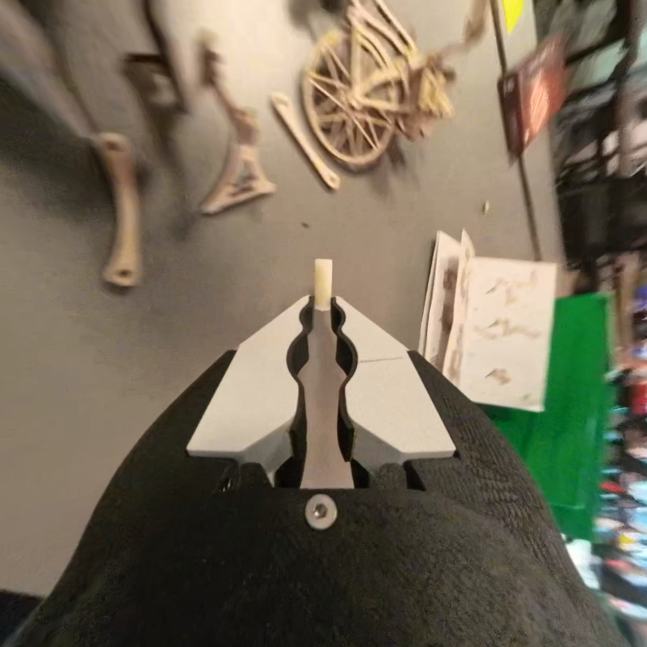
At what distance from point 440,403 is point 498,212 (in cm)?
38.9

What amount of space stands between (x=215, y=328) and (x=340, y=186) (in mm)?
123

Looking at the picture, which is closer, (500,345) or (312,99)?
(312,99)

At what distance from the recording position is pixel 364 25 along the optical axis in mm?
160

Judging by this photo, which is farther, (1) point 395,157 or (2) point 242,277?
(1) point 395,157

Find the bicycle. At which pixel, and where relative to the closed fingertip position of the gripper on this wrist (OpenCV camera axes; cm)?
[367,98], offset (2.9, -13.0, 2.0)

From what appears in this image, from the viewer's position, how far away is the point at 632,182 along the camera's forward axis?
140.7 cm

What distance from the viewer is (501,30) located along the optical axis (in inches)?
12.99

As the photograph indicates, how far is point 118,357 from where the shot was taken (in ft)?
0.36

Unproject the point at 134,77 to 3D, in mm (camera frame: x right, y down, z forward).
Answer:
(-75, -98, 108)

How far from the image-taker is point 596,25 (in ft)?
12.32

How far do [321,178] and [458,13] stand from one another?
263mm

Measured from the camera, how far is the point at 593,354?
32.5cm

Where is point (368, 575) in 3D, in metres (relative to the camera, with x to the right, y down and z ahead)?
(0.007, 0.040, 0.043)

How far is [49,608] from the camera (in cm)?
4.3

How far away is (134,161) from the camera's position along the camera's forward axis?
0.11 meters

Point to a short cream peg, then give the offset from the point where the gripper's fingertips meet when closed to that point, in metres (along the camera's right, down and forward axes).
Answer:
(322,283), offset (0.000, -0.008, -0.008)

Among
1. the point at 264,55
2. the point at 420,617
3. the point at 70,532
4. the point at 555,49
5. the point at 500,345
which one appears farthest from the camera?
the point at 555,49

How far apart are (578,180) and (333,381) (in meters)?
2.27
